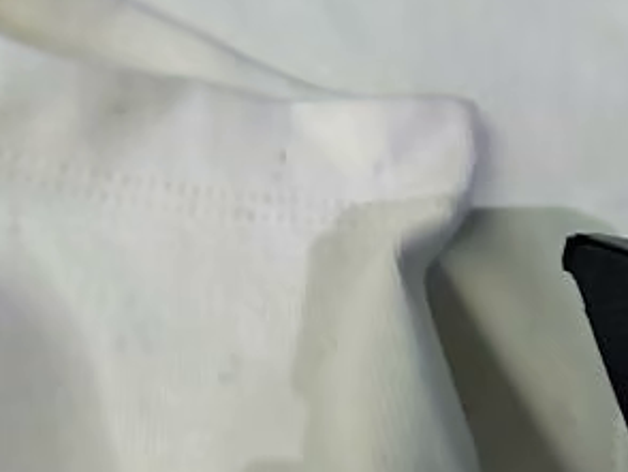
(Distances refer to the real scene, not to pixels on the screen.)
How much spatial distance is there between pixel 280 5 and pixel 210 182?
0.167ft

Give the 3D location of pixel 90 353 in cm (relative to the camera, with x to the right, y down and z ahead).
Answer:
(-3.1, 1.6, 9.0)

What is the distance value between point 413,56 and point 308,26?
0.071 feet

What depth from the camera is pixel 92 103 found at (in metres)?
0.10

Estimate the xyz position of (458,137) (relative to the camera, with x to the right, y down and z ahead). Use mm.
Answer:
(23, -16, 104)

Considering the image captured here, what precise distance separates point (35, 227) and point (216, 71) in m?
0.05

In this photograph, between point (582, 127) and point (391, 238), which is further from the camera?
point (582, 127)

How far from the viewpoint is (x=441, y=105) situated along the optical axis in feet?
0.38

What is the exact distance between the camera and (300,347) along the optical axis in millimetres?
89

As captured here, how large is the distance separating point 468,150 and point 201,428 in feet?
0.19

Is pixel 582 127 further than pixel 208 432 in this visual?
Yes

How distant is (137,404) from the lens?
0.288 feet

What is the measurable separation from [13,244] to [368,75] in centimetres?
7.2

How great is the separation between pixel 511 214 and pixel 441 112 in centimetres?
2.9

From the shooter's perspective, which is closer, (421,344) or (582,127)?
(421,344)

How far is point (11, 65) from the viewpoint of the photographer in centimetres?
9.6

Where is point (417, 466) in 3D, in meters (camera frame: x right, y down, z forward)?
(0.013, 0.029, 0.081)

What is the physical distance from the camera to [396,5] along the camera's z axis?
131 mm

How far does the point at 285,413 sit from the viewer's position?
86 millimetres

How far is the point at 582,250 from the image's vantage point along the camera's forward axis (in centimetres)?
8.6

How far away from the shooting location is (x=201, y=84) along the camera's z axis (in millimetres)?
103
